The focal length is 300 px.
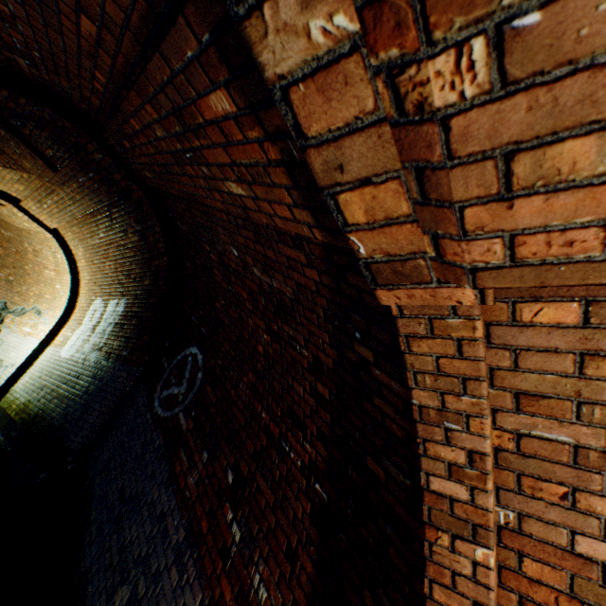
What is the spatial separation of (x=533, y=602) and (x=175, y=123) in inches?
104

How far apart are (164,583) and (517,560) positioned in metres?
2.82

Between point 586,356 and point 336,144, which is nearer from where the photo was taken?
point 336,144

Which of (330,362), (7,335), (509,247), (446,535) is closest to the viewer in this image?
(509,247)

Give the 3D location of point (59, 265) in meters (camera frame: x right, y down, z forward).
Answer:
(-7.35, -1.13, 9.13)

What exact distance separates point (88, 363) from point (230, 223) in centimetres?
544

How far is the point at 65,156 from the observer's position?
539 centimetres

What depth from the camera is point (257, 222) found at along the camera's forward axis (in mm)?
2078

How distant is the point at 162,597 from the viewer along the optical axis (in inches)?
99.7

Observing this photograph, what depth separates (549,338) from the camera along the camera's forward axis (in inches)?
35.1

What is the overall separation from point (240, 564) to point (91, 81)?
4.03 m

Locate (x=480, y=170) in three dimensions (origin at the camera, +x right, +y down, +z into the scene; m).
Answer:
(0.32, -0.24, 0.55)

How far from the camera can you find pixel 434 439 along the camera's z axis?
4.08 ft

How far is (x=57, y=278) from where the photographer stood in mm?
9320

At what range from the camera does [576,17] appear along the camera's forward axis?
37cm

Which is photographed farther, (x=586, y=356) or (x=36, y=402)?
(x=36, y=402)

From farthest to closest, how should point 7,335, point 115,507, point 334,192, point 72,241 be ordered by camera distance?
point 7,335
point 72,241
point 115,507
point 334,192

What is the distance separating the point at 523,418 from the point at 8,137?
8.17 metres

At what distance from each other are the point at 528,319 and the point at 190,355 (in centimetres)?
420

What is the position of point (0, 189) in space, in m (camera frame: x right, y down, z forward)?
(-7.24, -2.71, 7.25)

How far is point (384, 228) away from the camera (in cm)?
80

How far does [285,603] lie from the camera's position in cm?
205
